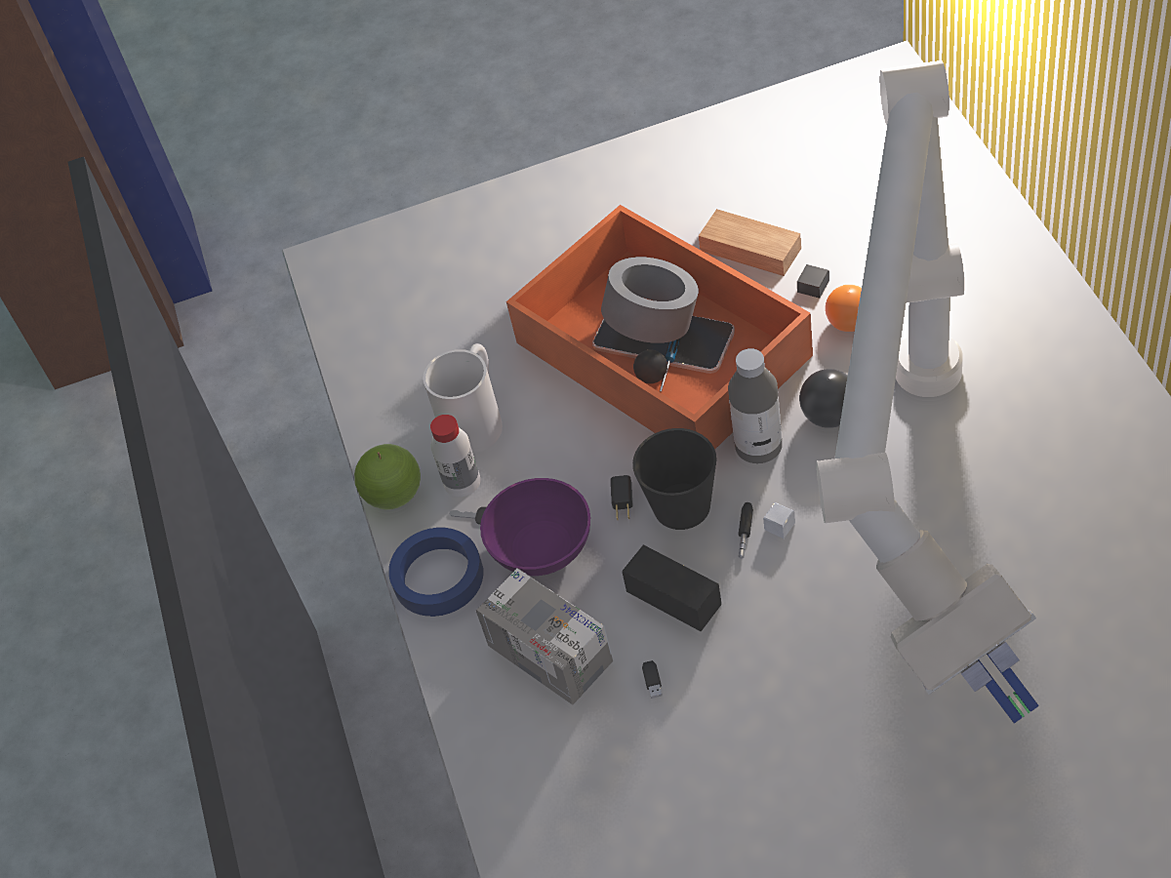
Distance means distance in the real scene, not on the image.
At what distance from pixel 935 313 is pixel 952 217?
0.993ft

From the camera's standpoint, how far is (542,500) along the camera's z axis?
6.415 ft

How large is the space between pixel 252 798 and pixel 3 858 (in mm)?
1268

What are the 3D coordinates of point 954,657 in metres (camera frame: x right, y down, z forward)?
(0.337, 0.199, 1.596)

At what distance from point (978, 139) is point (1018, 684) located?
879 mm

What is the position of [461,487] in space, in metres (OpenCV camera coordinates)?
(-0.141, 0.055, 1.988)

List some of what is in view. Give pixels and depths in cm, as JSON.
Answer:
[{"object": "box", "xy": [545, 635], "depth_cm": 178.6}]

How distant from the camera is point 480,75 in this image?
378.0 cm

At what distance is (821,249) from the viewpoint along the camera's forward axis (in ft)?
7.09

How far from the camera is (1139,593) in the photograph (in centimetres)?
180.1

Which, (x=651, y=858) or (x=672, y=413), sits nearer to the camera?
(x=651, y=858)

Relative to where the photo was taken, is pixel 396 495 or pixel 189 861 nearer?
pixel 396 495

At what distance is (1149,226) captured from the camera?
73.15 inches

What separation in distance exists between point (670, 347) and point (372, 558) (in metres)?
1.11

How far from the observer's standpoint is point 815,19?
3738 mm

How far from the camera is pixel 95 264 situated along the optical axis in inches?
78.16

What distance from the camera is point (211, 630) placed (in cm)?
180.3

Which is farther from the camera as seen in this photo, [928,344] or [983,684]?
[928,344]
